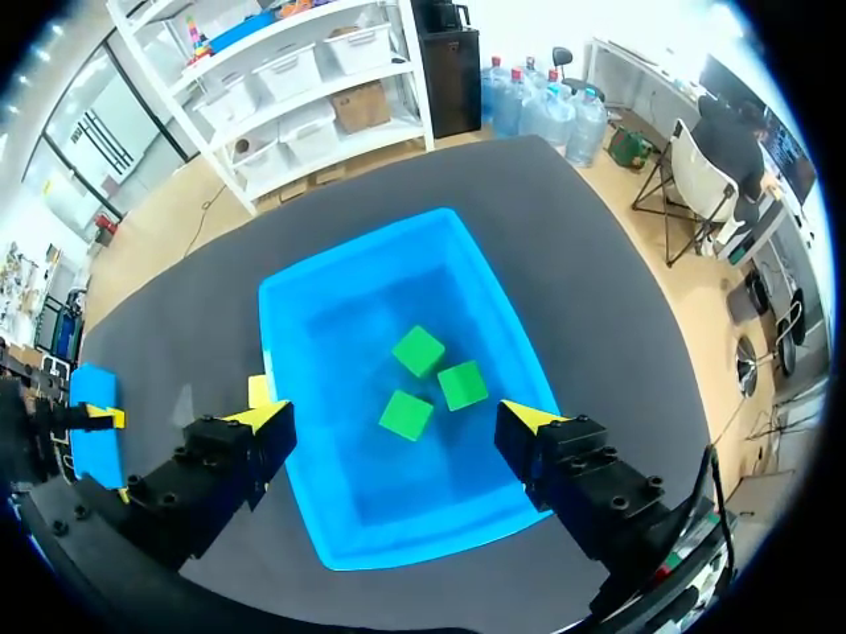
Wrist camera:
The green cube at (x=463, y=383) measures 2.8 centimeters across.
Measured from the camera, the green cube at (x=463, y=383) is 18.8 centimeters away.
